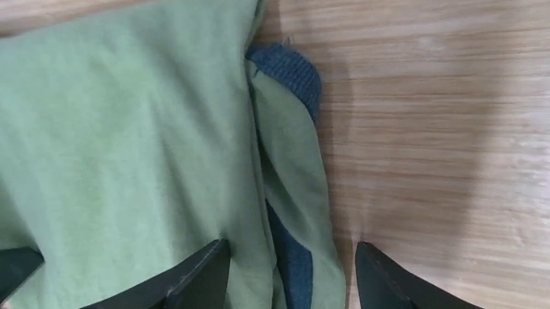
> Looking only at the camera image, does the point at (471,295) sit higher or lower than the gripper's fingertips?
lower
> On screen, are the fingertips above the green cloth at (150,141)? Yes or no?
no
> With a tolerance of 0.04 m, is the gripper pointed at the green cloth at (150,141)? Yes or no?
no
